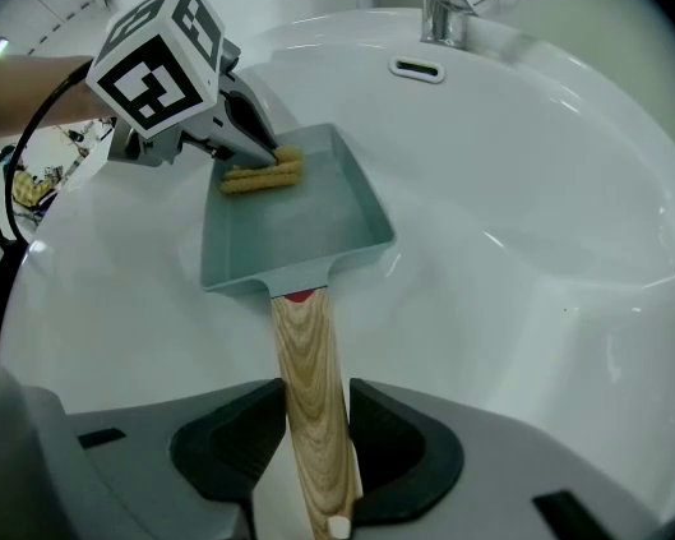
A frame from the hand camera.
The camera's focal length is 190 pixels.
**Depth comparison between the spot at pixel (x=291, y=342) and the square grey-green pan seen at (x=291, y=221): which is farther? Reply in plain English.**
The square grey-green pan seen at (x=291, y=221) lies farther out.

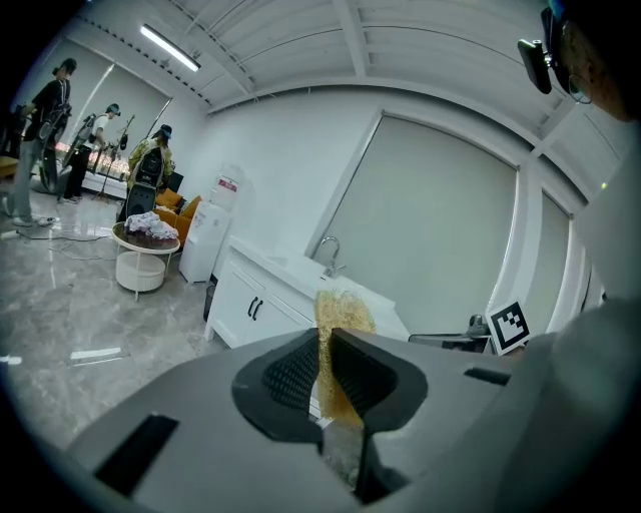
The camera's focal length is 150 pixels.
**Depth comparison between the spot at pixel (x=442, y=318) and the thin yellow sponge seen at (x=344, y=312): which is farther? Reply in plain English.**
The spot at pixel (x=442, y=318) lies farther out.

